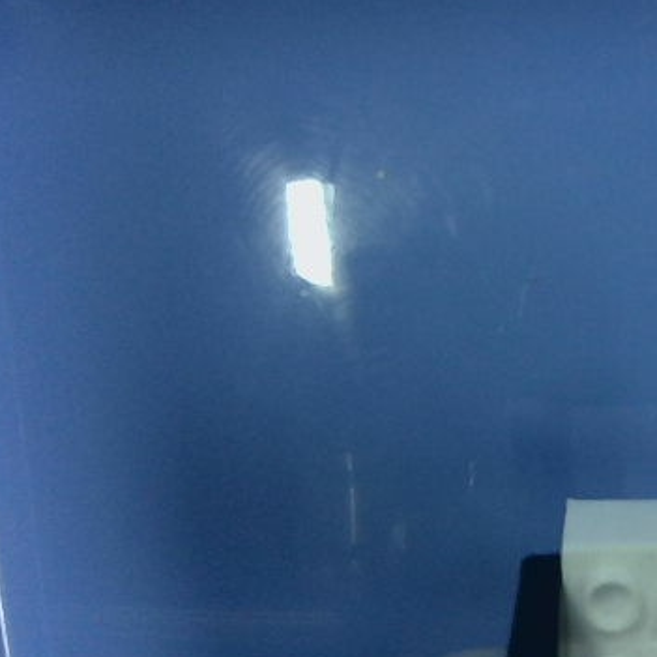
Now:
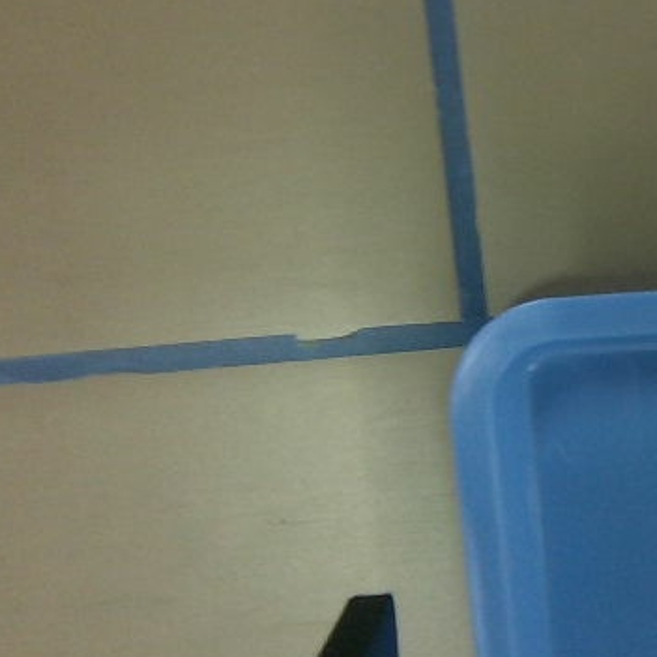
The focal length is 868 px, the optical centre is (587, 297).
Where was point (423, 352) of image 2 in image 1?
out of view
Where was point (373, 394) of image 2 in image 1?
out of view
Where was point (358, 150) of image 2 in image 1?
out of view
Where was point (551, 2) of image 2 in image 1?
out of view
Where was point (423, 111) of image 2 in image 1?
out of view
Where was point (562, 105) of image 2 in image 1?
out of view
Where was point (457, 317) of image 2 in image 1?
out of view
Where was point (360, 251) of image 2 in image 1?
out of view
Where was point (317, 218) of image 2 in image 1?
out of view
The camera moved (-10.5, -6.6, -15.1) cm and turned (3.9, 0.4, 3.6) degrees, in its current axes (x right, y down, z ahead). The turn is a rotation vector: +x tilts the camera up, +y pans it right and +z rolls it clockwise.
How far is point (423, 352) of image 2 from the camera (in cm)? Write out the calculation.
Same point in image 1: out of view, so can't triangulate
Depth ≈ 31.2 cm
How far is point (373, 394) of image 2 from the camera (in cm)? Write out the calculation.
Same point in image 1: out of view, so can't triangulate
Depth ≈ 31.3 cm
